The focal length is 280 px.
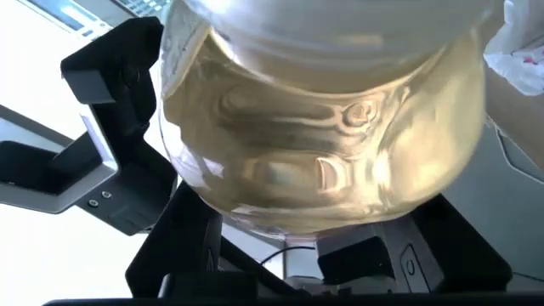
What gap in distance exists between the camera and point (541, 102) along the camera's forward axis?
1.547 ft

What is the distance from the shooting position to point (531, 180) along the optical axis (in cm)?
105.9

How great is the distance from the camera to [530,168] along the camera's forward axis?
42.84 inches

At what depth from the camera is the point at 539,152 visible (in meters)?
0.444

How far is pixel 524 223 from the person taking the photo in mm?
996

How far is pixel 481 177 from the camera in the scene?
1211 millimetres

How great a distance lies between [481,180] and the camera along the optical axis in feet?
3.947

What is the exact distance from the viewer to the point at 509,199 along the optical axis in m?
1.081

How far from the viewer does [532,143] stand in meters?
0.454
